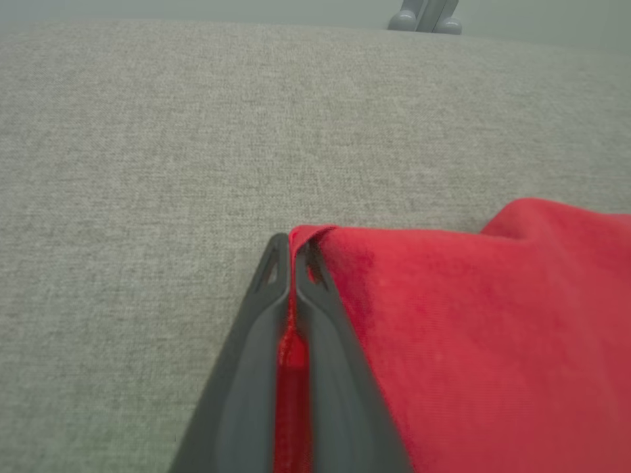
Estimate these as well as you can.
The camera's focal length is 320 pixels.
Prompt: Estimate the distance that separates pixel (257,108) and pixel (539,31). Measure in cm.
Response: 57.7 centimetres

Prompt: Depth reading at pixel (97,368) in cm?
Response: 8.3 centimetres

Prompt: How far away from the viewer does pixel (232,126) sit in cm?
Response: 13.2 centimetres

Prompt: Which has the larger distance to the camera, pixel (257,108) or pixel (539,31)?
Response: pixel (539,31)

Prompt: How far does the camera sit from pixel (332,20) in cm?
Response: 46.7 centimetres

Prompt: Is pixel (16,144) less than 20 centimetres from the camera?
Response: yes

Prompt: Work out how far pixel (404,99) is from the camera's viewpoint. Measure in cm.
Response: 15.8 centimetres

